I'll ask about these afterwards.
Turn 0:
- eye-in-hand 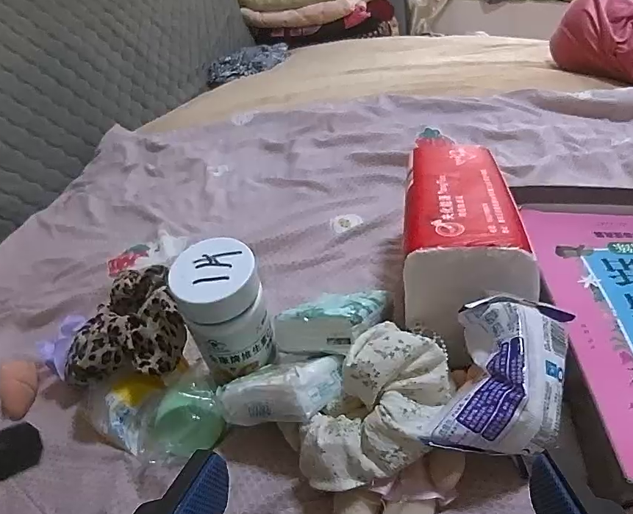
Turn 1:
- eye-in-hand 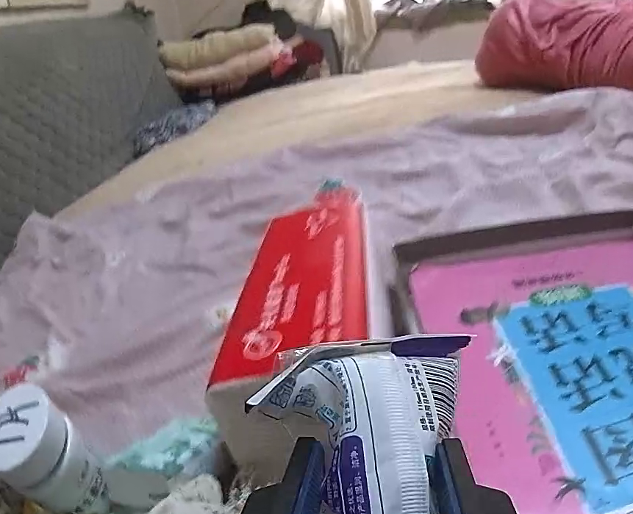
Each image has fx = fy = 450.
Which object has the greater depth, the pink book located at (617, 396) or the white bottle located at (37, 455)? pink book
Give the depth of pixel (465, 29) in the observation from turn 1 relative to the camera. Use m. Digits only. 2.616
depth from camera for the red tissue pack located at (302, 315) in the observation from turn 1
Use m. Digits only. 0.201
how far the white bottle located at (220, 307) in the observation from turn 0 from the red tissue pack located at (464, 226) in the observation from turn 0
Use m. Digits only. 0.141
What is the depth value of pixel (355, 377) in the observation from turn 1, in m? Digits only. 0.112
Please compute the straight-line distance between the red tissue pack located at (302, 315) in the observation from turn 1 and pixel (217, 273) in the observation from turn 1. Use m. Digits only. 0.273
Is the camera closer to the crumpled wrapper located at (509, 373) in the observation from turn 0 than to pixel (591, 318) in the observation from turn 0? Yes.
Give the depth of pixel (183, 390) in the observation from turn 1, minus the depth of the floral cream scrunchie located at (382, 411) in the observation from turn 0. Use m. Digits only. 0.119
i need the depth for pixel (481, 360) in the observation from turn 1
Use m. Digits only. 0.257
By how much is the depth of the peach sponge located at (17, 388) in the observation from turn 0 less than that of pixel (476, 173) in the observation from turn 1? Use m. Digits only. 0.212
